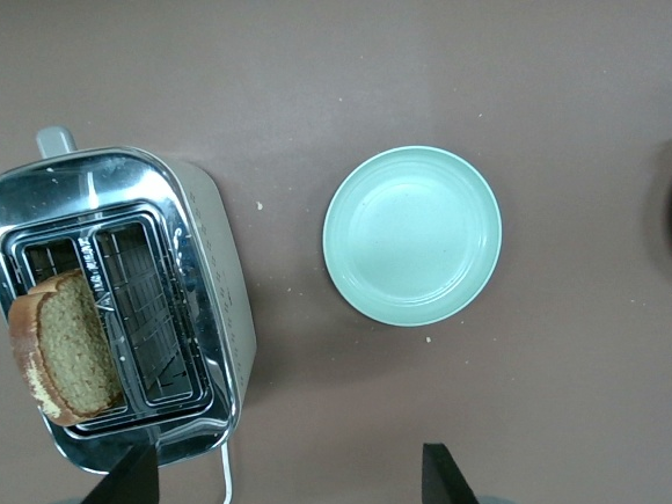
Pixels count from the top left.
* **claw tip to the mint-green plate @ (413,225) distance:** 38.6 cm
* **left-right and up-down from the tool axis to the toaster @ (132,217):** left by 12.3 cm, then up by 9.5 cm
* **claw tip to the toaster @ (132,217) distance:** 22.5 cm
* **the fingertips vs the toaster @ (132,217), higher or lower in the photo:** lower
